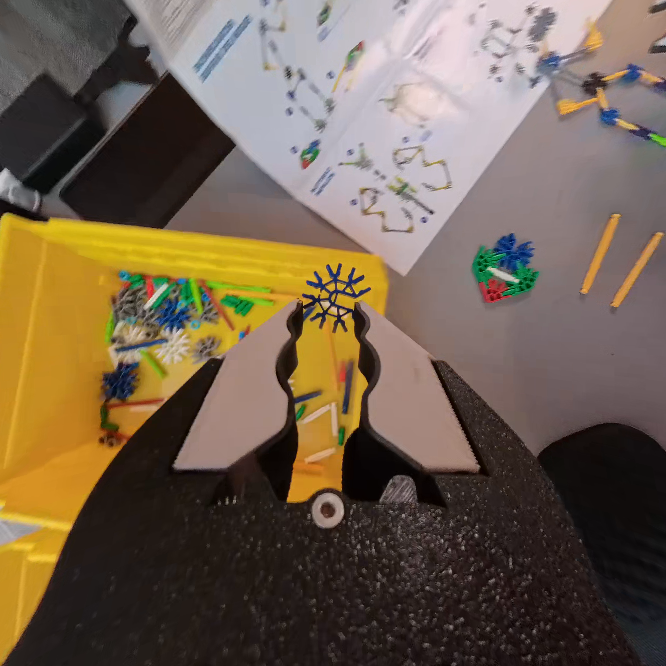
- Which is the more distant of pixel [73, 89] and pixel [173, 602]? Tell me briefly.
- Pixel [73, 89] lies farther out.
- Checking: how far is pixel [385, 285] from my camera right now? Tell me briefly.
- Approximately 24.4 cm.
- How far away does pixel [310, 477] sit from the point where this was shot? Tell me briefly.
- It's roughly 28.0 cm from the lens.
